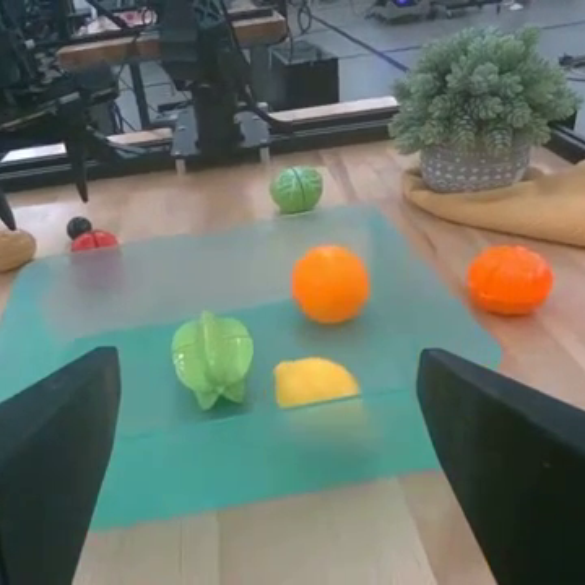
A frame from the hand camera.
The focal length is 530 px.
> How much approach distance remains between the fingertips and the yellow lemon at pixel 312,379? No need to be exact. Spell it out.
One hundred sixty-two millimetres
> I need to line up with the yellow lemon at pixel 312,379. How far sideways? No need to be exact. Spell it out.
Right: thirty-seven millimetres
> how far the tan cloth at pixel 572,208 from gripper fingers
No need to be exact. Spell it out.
Four hundred seventeen millimetres
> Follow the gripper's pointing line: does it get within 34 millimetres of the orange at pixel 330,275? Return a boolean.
False
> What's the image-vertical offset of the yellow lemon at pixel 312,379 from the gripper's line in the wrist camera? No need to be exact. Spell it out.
Down: ninety-five millimetres
